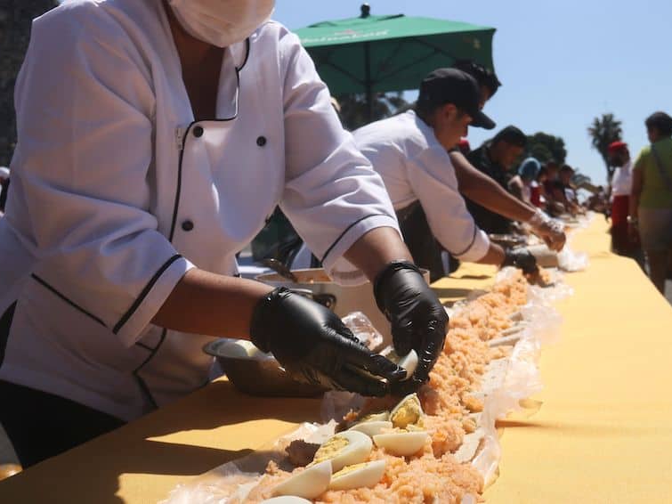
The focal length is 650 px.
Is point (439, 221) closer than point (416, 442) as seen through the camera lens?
No

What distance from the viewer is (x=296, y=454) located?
114 cm

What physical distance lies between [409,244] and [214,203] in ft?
6.90

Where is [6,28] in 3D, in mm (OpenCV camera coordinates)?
(-11380, -7705, 22602)

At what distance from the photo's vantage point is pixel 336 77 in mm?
7238

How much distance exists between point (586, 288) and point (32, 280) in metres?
2.71

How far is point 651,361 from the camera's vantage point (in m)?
1.83

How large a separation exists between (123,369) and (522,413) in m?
0.90

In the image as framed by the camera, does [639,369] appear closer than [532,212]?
Yes

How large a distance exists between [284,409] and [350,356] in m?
0.46

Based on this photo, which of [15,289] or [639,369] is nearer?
[15,289]

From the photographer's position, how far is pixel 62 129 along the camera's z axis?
3.96ft

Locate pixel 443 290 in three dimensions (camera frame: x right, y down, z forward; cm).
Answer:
(55, 20, 334)

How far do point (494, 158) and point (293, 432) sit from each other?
16.7 ft

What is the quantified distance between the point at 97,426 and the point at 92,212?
537 millimetres

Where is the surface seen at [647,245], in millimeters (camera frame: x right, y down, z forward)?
(3136, -67, 6588)

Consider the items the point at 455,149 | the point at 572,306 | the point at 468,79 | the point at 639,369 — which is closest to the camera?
the point at 639,369

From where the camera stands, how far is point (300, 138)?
1705mm

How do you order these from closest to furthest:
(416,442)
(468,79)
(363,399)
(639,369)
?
(416,442) → (363,399) → (639,369) → (468,79)

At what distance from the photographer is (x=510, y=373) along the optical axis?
1.70 meters

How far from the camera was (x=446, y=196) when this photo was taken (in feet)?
10.7

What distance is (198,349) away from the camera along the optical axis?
1.60 meters

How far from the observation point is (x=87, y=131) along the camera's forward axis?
47.8 inches
